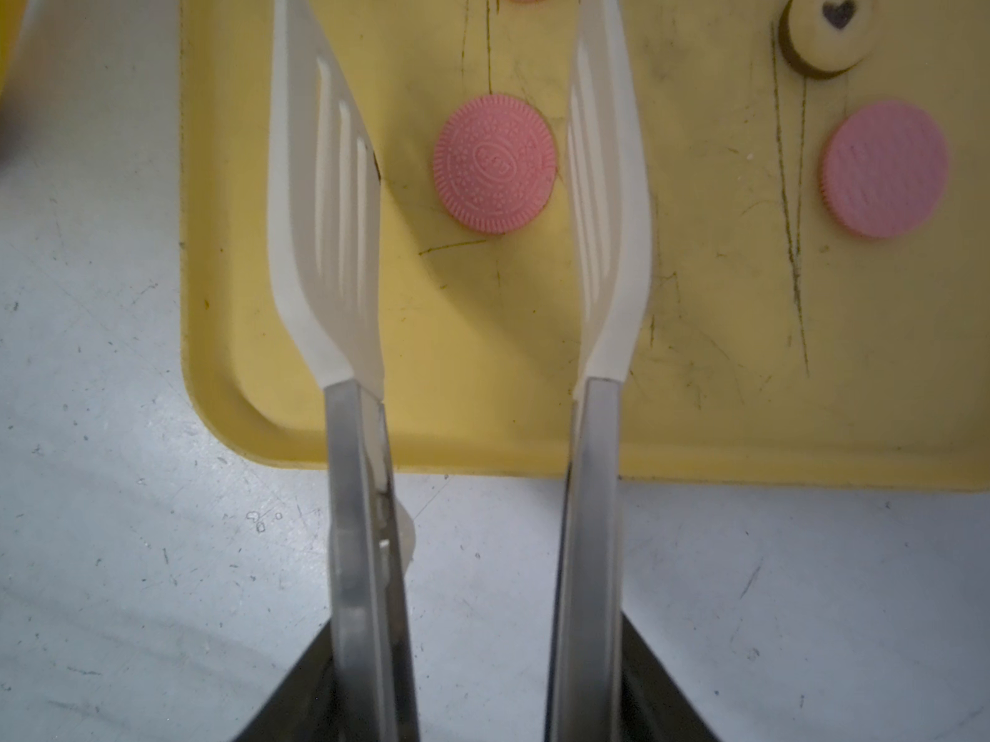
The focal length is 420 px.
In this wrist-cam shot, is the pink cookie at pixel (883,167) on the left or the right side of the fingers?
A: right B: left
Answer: A
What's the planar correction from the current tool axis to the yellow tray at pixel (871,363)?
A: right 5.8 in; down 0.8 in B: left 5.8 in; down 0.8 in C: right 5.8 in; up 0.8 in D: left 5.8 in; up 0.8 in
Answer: C
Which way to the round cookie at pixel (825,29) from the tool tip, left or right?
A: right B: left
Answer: A
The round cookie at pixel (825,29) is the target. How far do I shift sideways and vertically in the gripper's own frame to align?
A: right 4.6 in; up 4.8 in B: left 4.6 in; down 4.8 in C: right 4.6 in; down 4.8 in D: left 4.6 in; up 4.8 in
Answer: A
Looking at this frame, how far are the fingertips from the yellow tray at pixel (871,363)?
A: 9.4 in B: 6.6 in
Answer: B
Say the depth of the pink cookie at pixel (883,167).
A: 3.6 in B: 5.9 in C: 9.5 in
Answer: B
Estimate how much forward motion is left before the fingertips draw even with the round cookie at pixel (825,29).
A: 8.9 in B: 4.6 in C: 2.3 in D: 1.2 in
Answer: B
